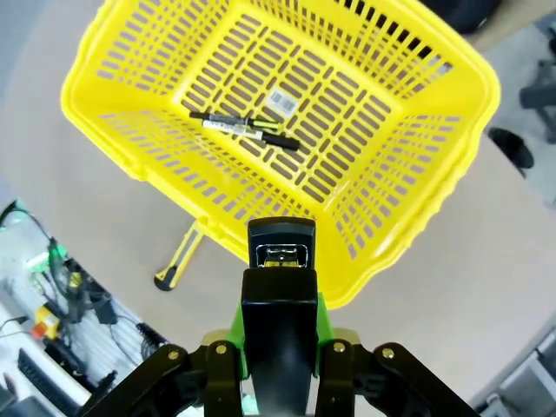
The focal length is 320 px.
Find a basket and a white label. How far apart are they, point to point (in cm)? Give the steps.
Basket: pixel (122, 65), depth ≈ 29.1 cm
White label: pixel (281, 102), depth ≈ 40.1 cm
Gap across the image ≈ 17.8 cm
Depth gap = 40.1 - 29.1 = 11.0 cm
Total distance = sqrt(gap across the image^2 + depth gap^2) = sqrt(17.8^2 + 11.0^2) = 20.9 cm
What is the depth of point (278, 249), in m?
0.136
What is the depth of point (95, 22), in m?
0.228
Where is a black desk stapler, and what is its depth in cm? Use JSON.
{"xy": [280, 326], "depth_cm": 10.3}
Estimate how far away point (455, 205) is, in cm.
40.5
